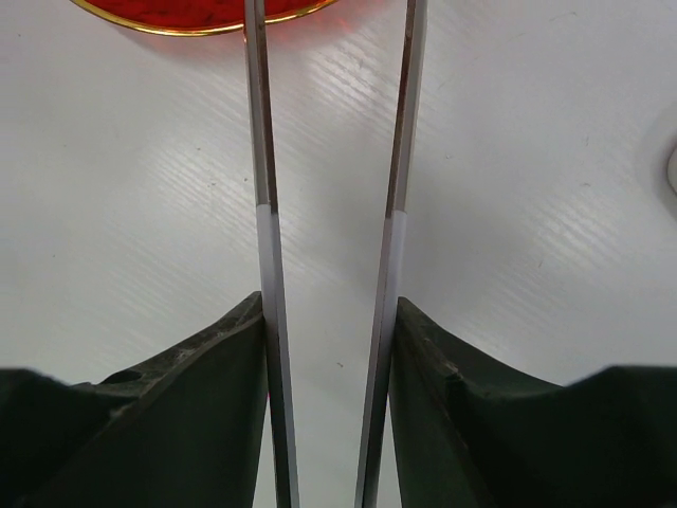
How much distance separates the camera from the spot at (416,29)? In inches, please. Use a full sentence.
Relative to the camera, the spot at (416,29) sits at a depth of 7.6 in.

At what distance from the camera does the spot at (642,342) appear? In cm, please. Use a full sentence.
The range from the camera to the spot at (642,342) is 23.2 cm.

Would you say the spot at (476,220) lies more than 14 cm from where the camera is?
yes

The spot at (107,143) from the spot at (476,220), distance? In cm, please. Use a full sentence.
As the crow flies, the spot at (107,143) to the spot at (476,220) is 19.6 cm.

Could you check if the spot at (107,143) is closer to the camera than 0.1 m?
no

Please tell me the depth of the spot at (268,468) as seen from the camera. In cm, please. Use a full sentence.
Measured from the camera, the spot at (268,468) is 26.9 cm away.

